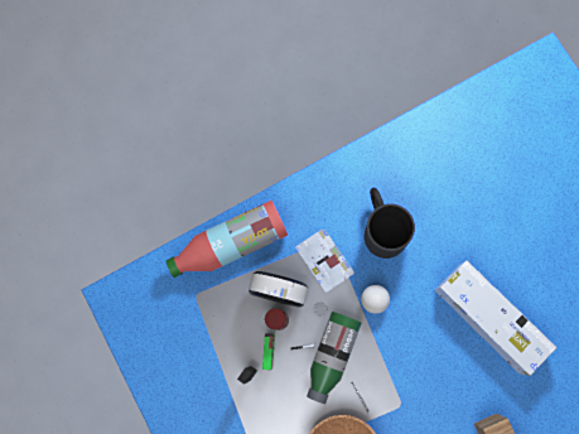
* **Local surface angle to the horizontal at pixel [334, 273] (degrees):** 0 degrees
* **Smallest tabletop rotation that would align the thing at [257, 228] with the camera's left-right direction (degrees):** 25 degrees
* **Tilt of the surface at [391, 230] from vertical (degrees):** 90 degrees
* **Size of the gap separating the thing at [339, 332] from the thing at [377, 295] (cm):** 2.0 cm
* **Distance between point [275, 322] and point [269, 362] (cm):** 7.1 cm
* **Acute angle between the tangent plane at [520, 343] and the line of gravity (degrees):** 90 degrees
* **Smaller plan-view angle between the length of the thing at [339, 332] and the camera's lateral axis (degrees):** 69 degrees
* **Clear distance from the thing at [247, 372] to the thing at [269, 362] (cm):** 1.0 cm
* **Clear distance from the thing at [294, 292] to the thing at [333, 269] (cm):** 2.9 cm
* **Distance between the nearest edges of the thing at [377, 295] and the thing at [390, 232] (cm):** 4.5 cm
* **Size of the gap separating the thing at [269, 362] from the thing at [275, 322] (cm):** 0.7 cm
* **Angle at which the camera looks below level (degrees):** 78 degrees
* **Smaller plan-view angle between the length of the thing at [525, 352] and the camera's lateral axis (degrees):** 46 degrees
